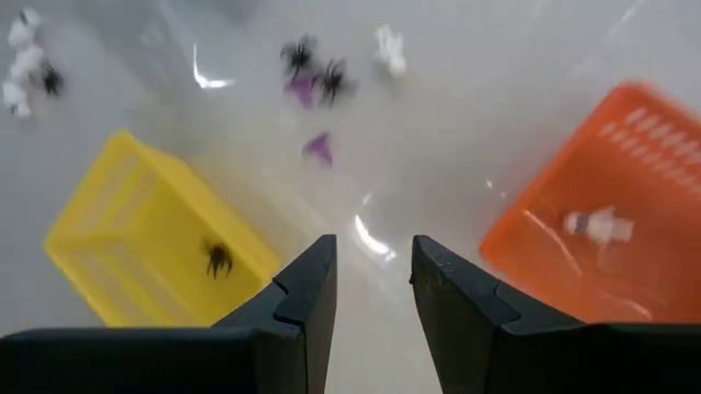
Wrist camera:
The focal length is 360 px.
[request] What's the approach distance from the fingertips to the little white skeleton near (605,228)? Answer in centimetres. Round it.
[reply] Approximately 9 centimetres
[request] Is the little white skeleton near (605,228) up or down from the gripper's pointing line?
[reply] Down
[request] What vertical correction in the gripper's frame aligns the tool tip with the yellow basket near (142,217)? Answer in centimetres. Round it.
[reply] Down: 7 centimetres
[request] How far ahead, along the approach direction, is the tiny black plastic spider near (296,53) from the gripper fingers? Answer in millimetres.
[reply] Approximately 192 millimetres
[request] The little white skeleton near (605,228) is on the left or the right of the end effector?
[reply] Right
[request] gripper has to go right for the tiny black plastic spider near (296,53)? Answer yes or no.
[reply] No
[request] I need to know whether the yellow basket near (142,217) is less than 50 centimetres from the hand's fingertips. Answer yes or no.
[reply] Yes
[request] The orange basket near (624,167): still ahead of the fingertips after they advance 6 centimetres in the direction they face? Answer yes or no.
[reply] Yes
